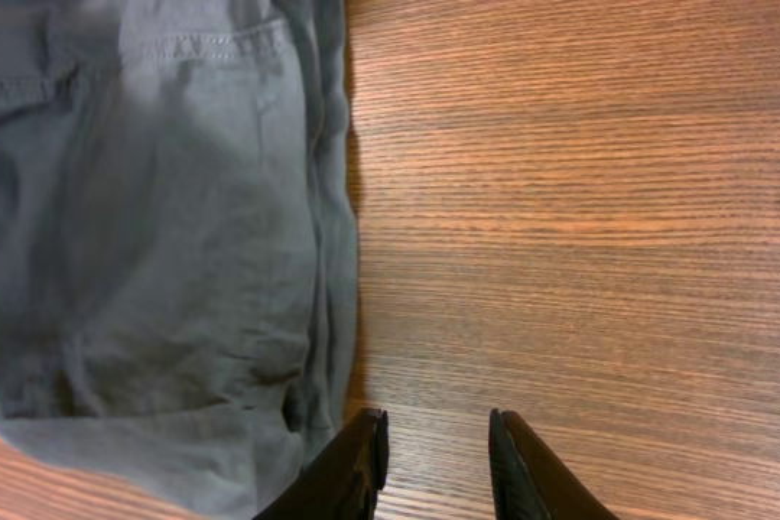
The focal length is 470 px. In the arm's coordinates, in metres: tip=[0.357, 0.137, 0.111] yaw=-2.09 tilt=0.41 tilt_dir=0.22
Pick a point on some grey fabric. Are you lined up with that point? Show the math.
Grey fabric: at (168, 223)
Where the gripper would land: (516, 303)
Offset right in the picture ≈ -0.198 m
Offset up in the picture ≈ 0.033 m
Picture right, in the arm's axes = (cos(yaw), sin(yaw)) = (cos(-2.09), sin(-2.09)) = (-0.496, -0.868)
Picture up, in the arm's axes = (-sin(yaw), cos(yaw)) = (0.868, -0.496)
Move = offset right × picture right + offset up × picture up = -0.198 × (-0.496, -0.868) + 0.033 × (0.868, -0.496) = (0.127, 0.155) m
Target = tip + move = (0.357, 0.137) + (0.127, 0.155) = (0.484, 0.292) m
Length of the move = √(0.127² + 0.155²) = 0.200 m
Lined up (within 0.02 m)? 0.200 ≥ 0.02, so no
